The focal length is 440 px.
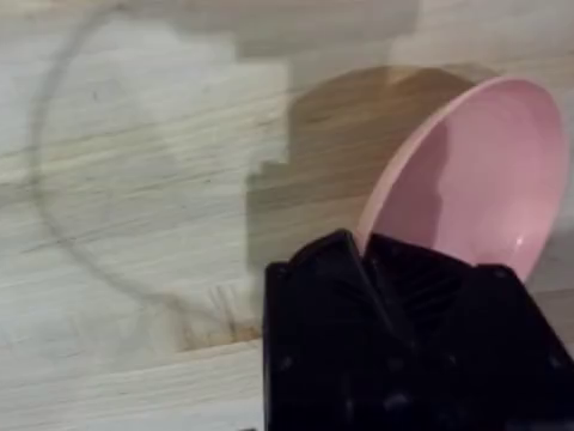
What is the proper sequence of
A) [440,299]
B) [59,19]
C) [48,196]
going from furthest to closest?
[48,196], [59,19], [440,299]

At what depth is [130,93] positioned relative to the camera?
26.0 cm

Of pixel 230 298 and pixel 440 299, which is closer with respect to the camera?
pixel 440 299

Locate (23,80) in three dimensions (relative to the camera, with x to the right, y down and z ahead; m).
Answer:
(-0.159, -0.081, 0.252)

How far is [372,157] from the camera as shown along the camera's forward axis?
28.5 cm

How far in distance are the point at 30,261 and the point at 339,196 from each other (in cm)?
21.0

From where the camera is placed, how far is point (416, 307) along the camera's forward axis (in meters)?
0.16

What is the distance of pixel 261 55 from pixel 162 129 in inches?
2.98

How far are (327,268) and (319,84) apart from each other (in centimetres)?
14.2

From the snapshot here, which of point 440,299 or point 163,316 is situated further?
point 163,316

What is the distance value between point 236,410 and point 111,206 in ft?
0.57

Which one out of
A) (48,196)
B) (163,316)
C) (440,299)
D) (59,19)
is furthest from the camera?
(163,316)

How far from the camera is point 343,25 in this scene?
26.4 centimetres

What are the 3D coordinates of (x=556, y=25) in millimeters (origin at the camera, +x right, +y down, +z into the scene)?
(162, -114, 277)

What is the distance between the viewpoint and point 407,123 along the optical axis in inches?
11.12

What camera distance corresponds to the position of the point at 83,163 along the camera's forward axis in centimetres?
26.7

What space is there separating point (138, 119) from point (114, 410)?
21.1 cm

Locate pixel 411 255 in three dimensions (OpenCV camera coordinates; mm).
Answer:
(51, 16, 182)

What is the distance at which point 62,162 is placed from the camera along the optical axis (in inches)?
10.47

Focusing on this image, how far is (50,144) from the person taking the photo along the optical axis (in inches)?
10.34

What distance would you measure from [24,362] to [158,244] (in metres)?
0.13

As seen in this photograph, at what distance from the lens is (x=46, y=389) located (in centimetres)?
30.2

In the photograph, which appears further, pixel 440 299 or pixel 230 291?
pixel 230 291
